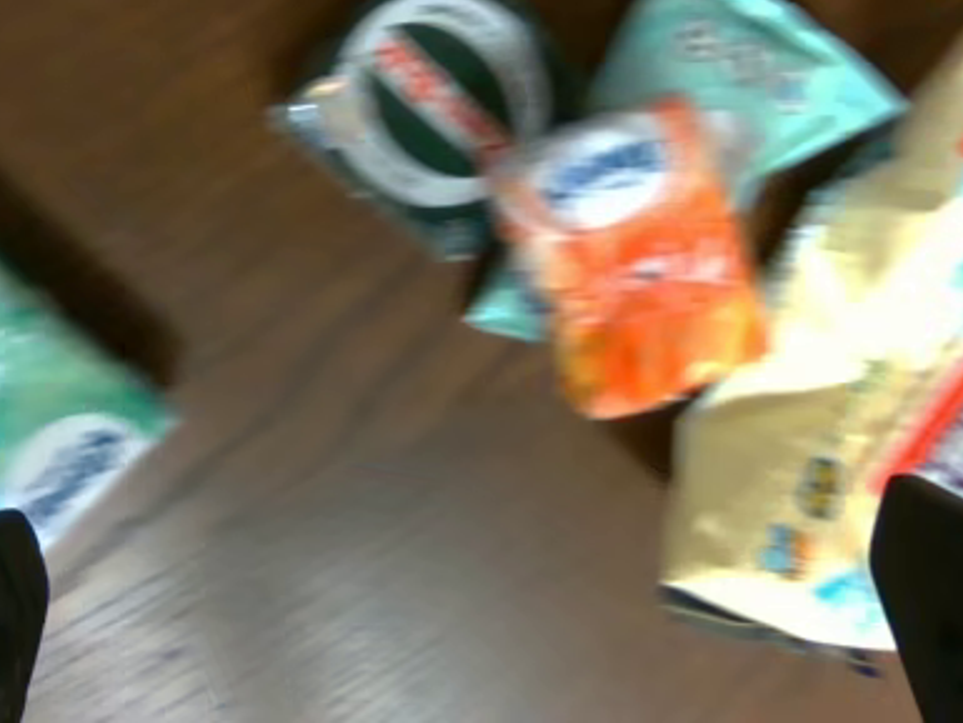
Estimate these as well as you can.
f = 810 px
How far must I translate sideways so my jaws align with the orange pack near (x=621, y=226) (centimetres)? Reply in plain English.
The horizontal offset in the image from the tool tip to the orange pack near (x=621, y=226) is 4.4 centimetres to the right.
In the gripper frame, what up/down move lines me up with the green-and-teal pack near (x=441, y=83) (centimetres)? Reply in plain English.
In the gripper's own frame, the vertical correction needed to align with the green-and-teal pack near (x=441, y=83) is 2.7 centimetres up.
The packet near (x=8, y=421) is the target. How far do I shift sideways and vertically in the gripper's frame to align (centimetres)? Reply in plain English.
To line the gripper up with the packet near (x=8, y=421) in its own frame, it should move 9.9 centimetres to the left and 3.8 centimetres down.
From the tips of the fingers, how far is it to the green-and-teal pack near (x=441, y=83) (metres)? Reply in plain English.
Measured at the fingertips, my distance to the green-and-teal pack near (x=441, y=83) is 0.143 metres.
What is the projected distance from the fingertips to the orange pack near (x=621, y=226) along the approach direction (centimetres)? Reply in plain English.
Projected onto the approach axis, the distance from the fingertips to the orange pack near (x=621, y=226) comes to 11.3 centimetres.
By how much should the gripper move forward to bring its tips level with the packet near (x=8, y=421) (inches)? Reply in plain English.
The forward offset of the packet near (x=8, y=421) from the gripper's fingertips along the tool axis is 3.2 inches.
